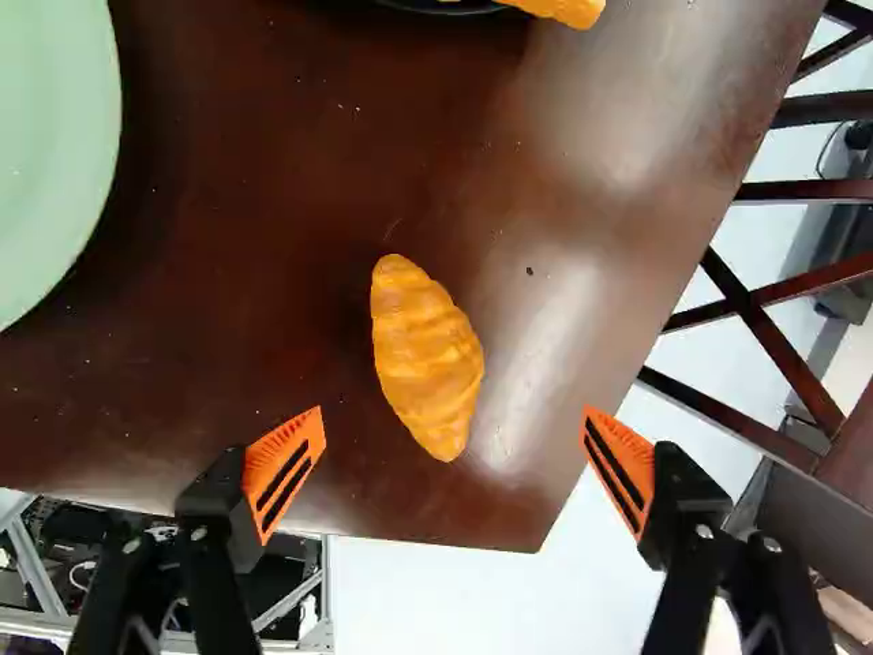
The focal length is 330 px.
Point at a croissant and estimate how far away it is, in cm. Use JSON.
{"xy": [427, 358], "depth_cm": 18.4}
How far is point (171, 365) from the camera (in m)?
0.18
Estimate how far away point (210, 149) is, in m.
0.16
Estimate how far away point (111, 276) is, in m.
0.16
